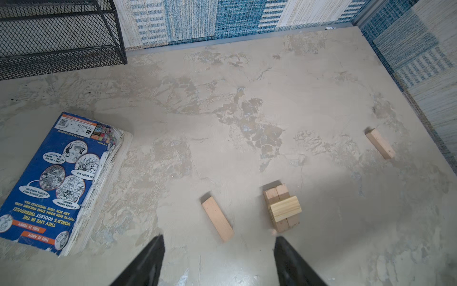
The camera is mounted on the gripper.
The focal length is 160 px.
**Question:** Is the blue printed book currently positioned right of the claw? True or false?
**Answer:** false

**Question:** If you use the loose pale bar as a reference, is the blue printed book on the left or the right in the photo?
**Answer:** left

